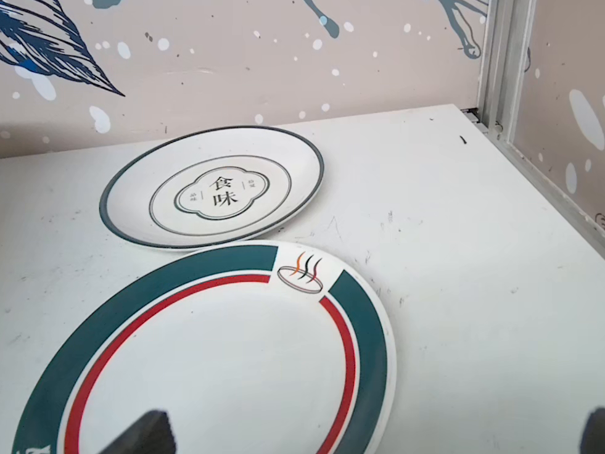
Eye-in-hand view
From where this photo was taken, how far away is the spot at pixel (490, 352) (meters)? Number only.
0.232
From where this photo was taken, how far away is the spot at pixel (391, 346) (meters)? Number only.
0.226
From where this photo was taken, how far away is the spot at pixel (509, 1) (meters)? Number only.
0.413
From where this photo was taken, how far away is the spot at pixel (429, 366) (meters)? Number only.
0.233
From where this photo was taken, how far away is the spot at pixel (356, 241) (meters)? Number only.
0.321
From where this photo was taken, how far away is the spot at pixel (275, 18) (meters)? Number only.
0.441
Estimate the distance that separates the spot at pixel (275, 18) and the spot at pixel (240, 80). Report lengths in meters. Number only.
0.074
